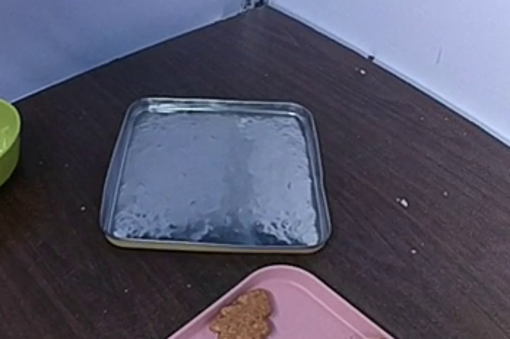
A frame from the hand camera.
The depth of the silver tray is 441 mm.
Edge to edge, the silver tray spans 191 mm.
Looking through the camera, the tan cookie located at <241, 328> is about 322 mm away.
